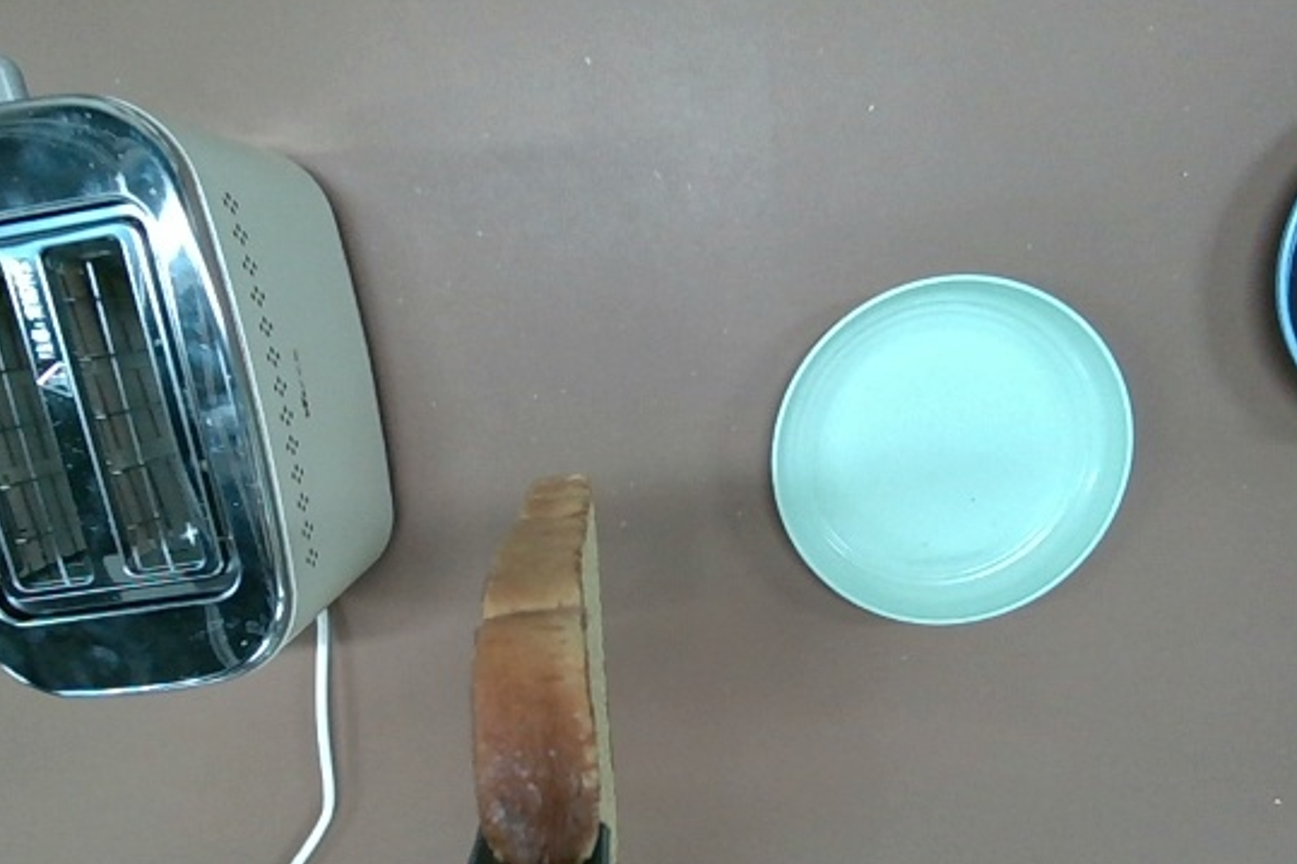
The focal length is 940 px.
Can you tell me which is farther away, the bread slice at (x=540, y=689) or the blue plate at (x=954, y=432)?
The blue plate

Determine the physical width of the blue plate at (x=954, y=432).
About 19.9cm

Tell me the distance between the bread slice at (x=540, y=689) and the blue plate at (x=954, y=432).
About 45.9cm

